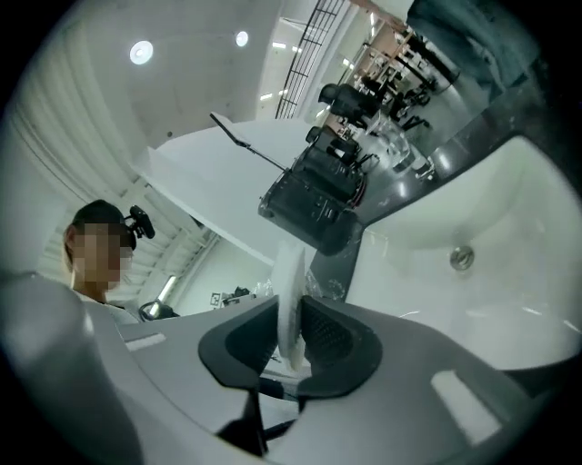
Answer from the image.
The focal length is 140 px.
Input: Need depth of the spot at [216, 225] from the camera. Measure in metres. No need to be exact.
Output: 0.83
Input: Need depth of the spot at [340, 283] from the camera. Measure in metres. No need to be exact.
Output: 0.33
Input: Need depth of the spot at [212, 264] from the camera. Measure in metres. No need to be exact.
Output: 3.79
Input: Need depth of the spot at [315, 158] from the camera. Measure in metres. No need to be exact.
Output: 1.71
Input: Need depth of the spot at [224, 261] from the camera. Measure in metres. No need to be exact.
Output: 3.92
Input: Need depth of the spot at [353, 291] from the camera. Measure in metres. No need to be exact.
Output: 0.30
